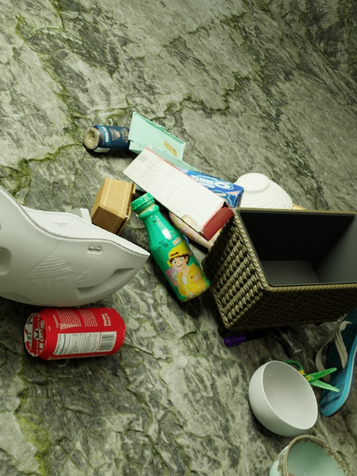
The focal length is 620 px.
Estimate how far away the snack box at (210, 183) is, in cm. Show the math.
Endpoints: (181, 168), (234, 207)
Actual size: about 13.8 cm
Size in pixels = sqrt((234 - 181)^2 + (207 - 168)^2) = 66 px
Depth = focal length * actual size / size in pixels = 620 * 13.8 / 66 = 129.6 cm
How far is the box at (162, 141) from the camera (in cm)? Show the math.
Endpoints: (128, 132), (196, 170)
Actual size: about 17.2 cm
Size in pixels = sqrt((196 - 128)^2 + (170 - 132)^2) = 78 px
Depth = focal length * actual size / size in pixels = 620 * 17.2 / 78 = 136.7 cm
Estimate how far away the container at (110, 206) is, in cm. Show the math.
Endpoints: (121, 180), (105, 229)
Actual size: about 9.9 cm
Size in pixels = sqrt((121 - 105)^2 + (229 - 180)^2) = 52 px
Depth = focal length * actual size / size in pixels = 620 * 9.9 / 52 = 118.0 cm
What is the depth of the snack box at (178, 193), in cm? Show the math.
Endpoints: (134, 159), (223, 226)
Actual size: about 20.9 cm
Size in pixels = sqrt((223 - 134)^2 + (226 - 159)^2) = 111 px
Depth = focal length * actual size / size in pixels = 620 * 20.9 / 111 = 116.7 cm
